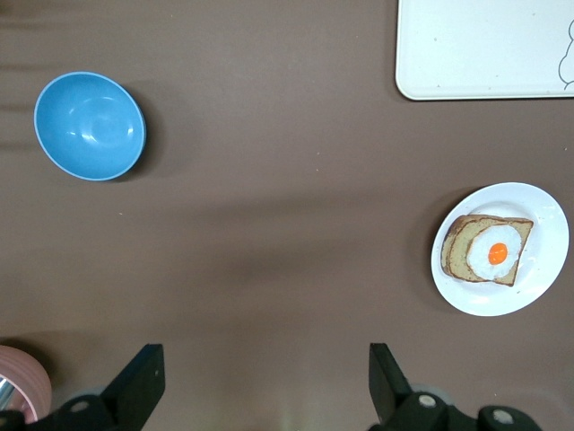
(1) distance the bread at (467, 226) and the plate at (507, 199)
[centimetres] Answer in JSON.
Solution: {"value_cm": 7.9}
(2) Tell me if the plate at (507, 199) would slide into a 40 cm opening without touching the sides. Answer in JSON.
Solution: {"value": true}
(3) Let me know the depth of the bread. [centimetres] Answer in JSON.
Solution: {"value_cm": 52.2}
